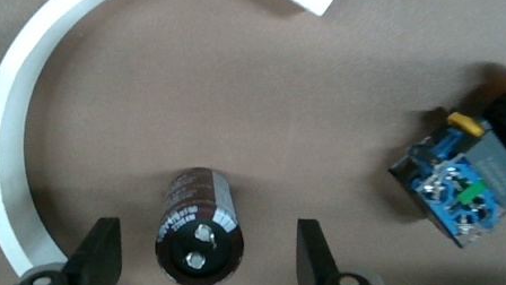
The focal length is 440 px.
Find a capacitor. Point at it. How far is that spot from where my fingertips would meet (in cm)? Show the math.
Where the fingertips would meet: at (207, 254), depth ≈ 16.4 cm
Capacitor: at (200, 242), depth ≈ 14.2 cm
Ahead = object depth - fingertip depth = 14.2 - 16.4 = -2.2 cm
Right of the fingertips ≈ -0.1 cm
Down from the fingertips ≈ -1.2 cm
Straight-line distance = sqrt(ahead^2 + right^2 + down^2) = sqrt((-2.2)^2 + (-0.1)^2 + (-1.2)^2) = 2.5 cm
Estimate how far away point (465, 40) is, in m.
0.196
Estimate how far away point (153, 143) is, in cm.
18.8
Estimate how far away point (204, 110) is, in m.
0.188
